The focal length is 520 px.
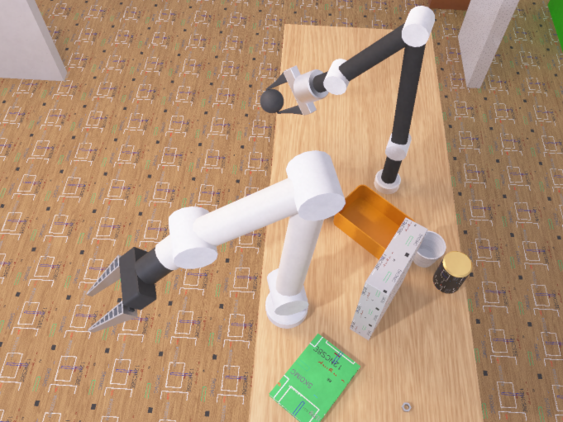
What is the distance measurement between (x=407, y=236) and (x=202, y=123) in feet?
5.65

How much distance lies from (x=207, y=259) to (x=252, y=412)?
44.3 cm

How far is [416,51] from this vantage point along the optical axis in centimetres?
112.9

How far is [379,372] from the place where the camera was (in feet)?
4.17

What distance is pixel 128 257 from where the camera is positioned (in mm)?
1072

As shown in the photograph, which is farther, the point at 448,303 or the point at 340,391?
the point at 448,303

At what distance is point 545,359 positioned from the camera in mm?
2018

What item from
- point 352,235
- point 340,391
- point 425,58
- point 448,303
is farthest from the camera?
point 425,58

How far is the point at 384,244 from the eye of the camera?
1459mm

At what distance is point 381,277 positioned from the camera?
1.09m

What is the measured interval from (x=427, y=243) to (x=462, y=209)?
1.05 m

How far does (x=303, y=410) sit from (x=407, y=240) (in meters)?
0.46

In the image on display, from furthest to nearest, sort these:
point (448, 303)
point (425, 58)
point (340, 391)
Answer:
1. point (425, 58)
2. point (448, 303)
3. point (340, 391)

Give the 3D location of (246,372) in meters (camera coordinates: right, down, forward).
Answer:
(-0.132, 0.612, 1.989)

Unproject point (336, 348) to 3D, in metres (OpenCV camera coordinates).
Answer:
(0.134, 0.337, 1.284)

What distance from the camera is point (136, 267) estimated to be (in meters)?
1.04

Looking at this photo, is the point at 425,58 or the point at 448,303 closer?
the point at 448,303

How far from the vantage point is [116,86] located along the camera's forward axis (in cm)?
278.6

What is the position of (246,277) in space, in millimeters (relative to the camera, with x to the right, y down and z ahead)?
(-145, 278, 2200)

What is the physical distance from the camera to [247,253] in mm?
2259

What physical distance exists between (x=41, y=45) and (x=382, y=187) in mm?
1968

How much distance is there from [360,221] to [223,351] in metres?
0.87
